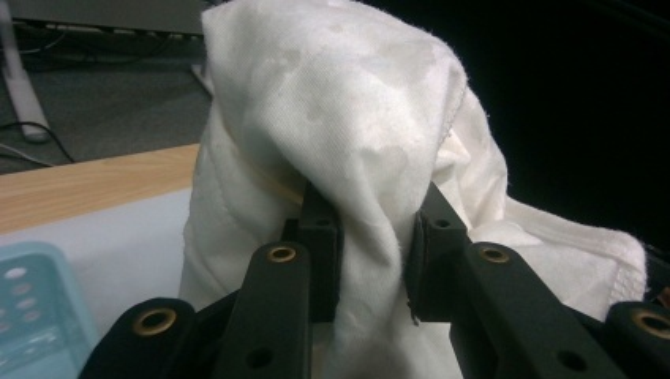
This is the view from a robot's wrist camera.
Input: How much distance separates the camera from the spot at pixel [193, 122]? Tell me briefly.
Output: 1.530 m or so.
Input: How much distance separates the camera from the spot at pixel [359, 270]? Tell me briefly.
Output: 0.080 m or so.
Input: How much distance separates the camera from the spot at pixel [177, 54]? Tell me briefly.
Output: 1.923 m or so.
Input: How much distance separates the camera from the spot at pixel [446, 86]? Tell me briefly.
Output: 0.090 m or so.
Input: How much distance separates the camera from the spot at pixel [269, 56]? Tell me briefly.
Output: 0.092 m or so.
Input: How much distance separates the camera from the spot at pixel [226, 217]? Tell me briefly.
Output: 0.102 m or so.
